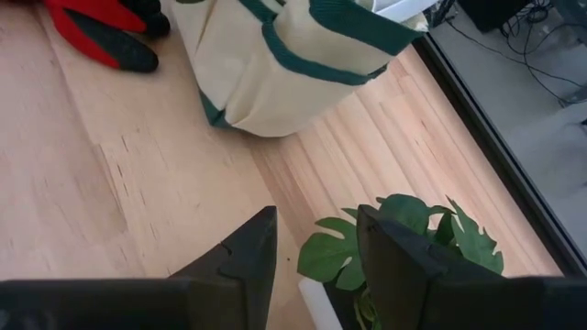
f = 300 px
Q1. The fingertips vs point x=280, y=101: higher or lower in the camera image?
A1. Lower

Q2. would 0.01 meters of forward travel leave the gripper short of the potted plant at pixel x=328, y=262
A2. Yes

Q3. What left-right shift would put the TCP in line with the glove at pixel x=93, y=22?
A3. Left by 16.4 centimeters

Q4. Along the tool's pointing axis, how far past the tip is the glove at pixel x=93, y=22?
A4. 15.8 centimeters

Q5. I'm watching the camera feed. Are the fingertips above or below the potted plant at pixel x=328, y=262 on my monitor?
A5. Above

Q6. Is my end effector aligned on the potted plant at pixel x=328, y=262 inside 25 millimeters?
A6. No

